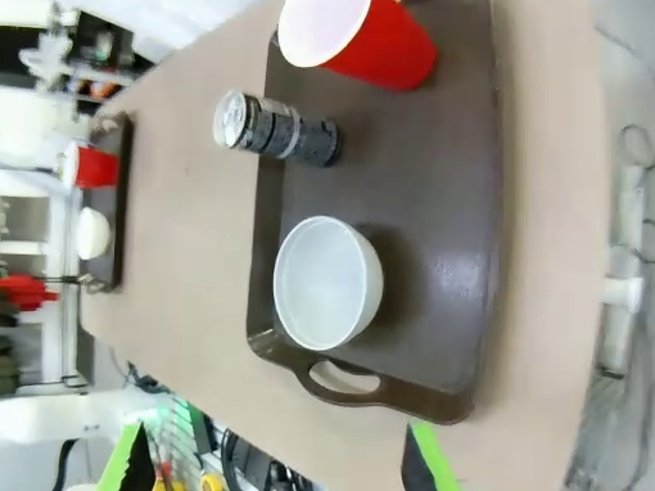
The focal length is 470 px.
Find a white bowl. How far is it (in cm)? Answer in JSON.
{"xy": [329, 279], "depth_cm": 43.8}
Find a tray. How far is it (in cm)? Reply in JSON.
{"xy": [414, 180], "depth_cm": 37.0}
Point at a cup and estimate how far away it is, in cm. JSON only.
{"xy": [351, 30], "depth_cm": 27.7}
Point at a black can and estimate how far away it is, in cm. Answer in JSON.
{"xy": [266, 126], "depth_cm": 37.5}
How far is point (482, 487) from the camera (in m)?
0.319
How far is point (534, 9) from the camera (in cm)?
26.5
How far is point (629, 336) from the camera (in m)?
0.859
